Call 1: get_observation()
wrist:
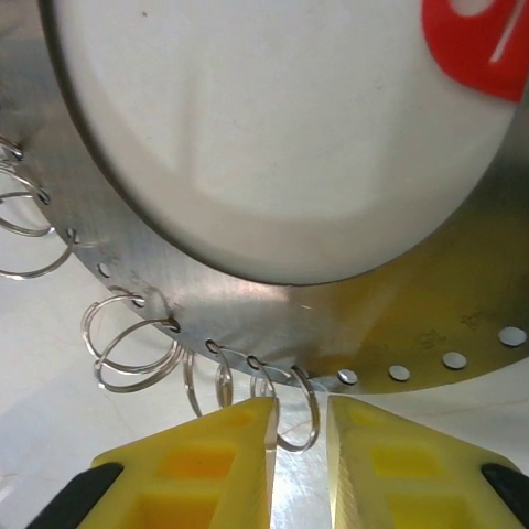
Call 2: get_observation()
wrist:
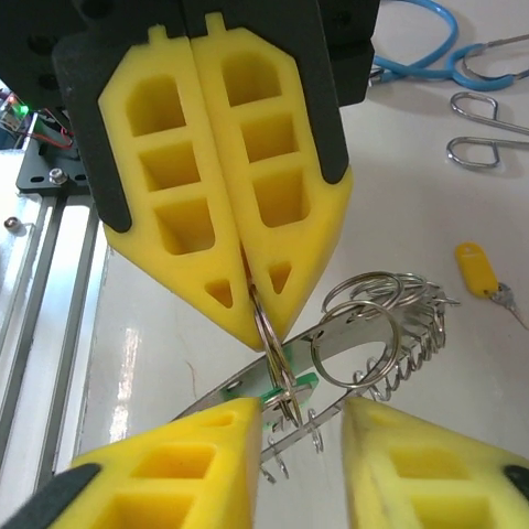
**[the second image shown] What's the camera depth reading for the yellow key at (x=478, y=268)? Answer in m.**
0.317

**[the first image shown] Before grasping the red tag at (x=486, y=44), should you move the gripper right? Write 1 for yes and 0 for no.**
1

